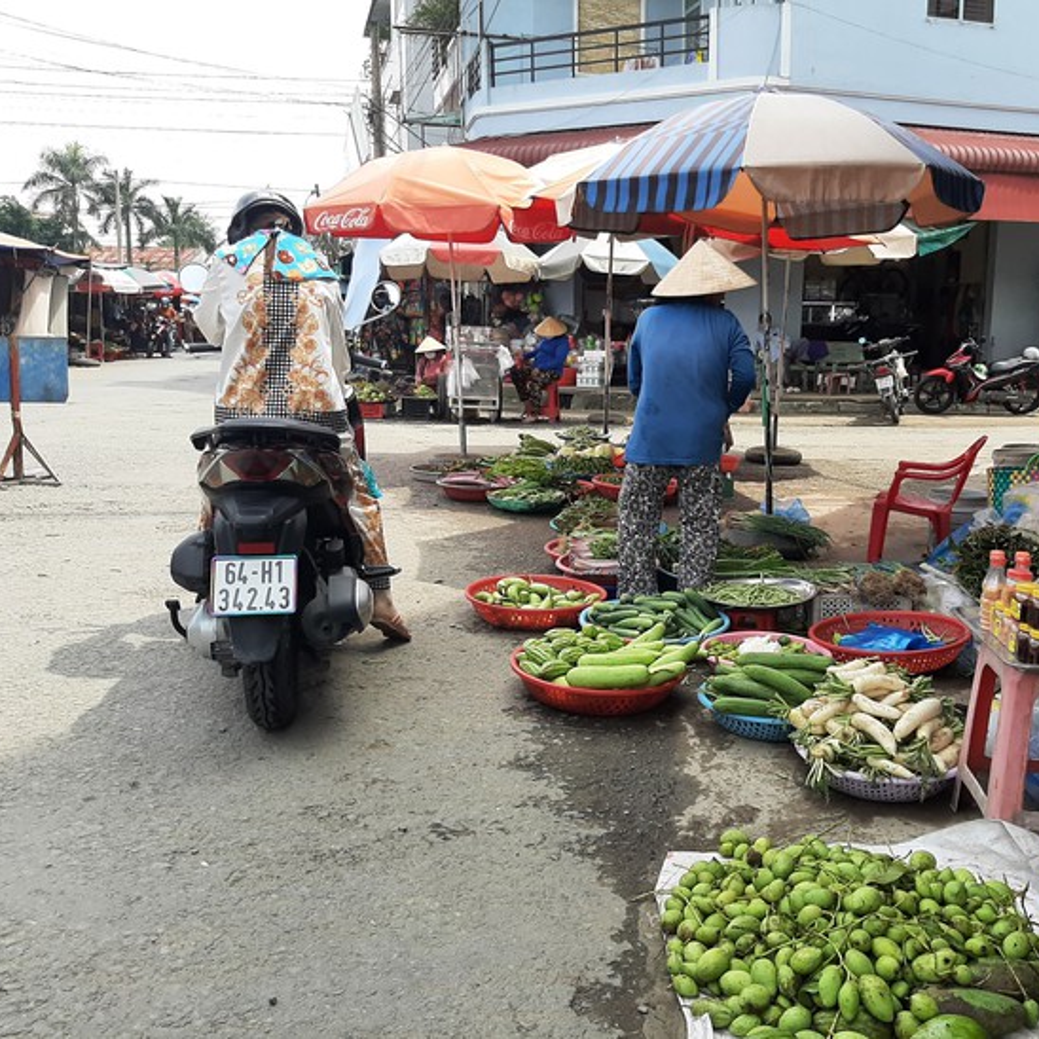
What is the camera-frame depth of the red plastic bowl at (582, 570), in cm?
653.5
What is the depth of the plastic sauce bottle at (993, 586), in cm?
370.2
